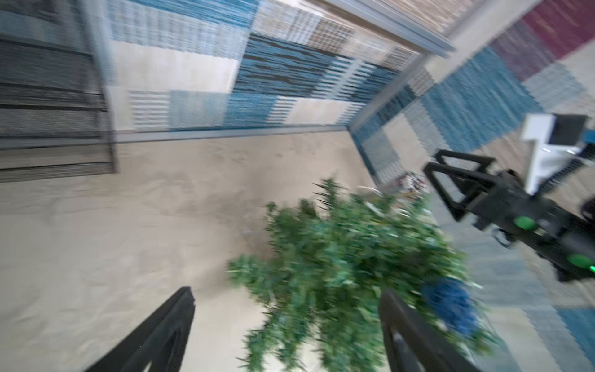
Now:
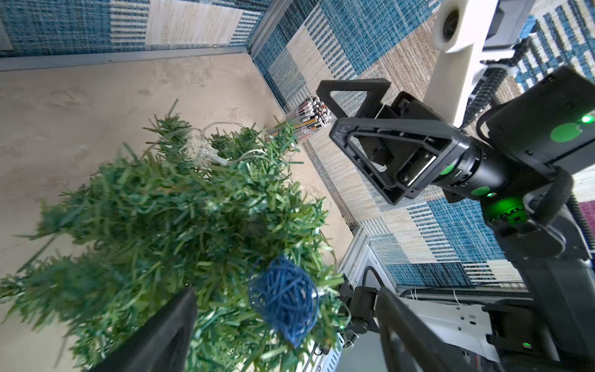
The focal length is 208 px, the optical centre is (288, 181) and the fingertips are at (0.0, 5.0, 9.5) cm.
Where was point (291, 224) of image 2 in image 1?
[447, 258]
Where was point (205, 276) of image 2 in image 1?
[379, 282]
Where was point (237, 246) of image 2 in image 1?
[395, 269]
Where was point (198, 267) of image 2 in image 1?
[371, 275]
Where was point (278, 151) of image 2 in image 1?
[414, 213]
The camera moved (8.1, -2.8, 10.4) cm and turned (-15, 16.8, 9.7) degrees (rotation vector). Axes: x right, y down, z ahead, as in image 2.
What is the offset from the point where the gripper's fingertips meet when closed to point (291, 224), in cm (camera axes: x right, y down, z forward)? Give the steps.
Same point in image 1: (447, 258)
Lens distortion: small
Corrected for the turn = (447, 258) rotated by (15, -16.8, -9.7) degrees = (366, 176)
Disparity in x = 366 - 291 = 75 px
Pixels from centre = 366 - 288 = 78 px
Depth = (focal length × move right - pixels from centre × move ahead) / disparity = (208 × 8.1 - 78 × 10.4) / 75 = (1684.8 - 811.2) / 75 = 873.6 / 75 = 11.6 cm
Right of the camera = (x - centre x) × depth / focal length = (291 - 288) × 11.6 / 208 = 0.2 cm
Down from the camera = (y - centre y) × depth / focal length = (224 - 181) × 11.6 / 208 = 2.4 cm
Offset = (right, down, depth) - fingertips = (0.2, 2.4, 11.6) - (0.0, 5.0, 9.5) = (0.2, -2.6, 2.1) cm
Between the fingers? no
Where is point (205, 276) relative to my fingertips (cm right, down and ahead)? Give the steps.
Same point in image 1: (379, 282)
Lens distortion: small
Corrected for the turn = (379, 282) rotated by (15, -16.8, -9.7) degrees = (318, 207)
Disparity in x = 318 - 205 = 113 px
Pixels from centre = 318 - 288 = 30 px
Depth = (focal length × move right - pixels from centre × move ahead) / disparity = (208 × 8.1 - 30 × 10.4) / 113 = (1684.8 - 312) / 113 = 1372.8 / 113 = 12.1 cm
Right of the camera ≈ -4.8 cm
Down from the camera ≈ 5.2 cm
Offset = (right, down, depth) - fingertips = (-4.8, 5.2, 12.1) - (0.0, 5.0, 9.5) = (-4.8, 0.2, 2.6) cm
Between the fingers? no
